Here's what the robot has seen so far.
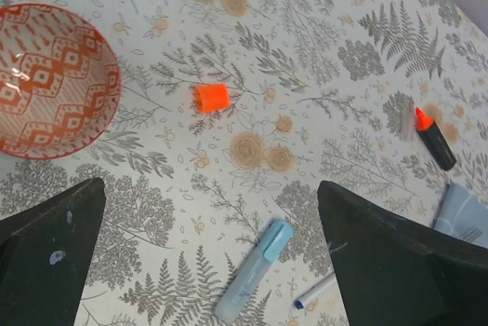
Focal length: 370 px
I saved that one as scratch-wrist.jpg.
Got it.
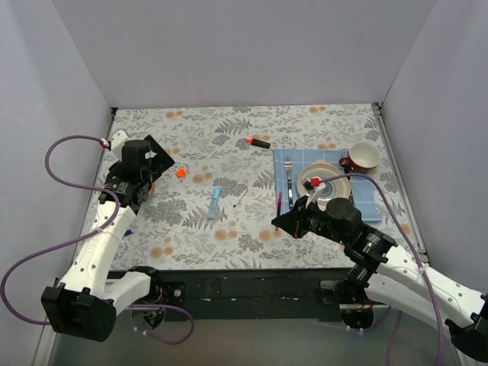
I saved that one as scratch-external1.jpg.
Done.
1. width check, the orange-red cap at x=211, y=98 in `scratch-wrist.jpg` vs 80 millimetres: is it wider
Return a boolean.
False
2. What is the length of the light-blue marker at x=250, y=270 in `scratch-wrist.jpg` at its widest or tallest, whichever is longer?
118 millimetres.
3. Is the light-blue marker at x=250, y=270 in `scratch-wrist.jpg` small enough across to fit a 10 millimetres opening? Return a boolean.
False
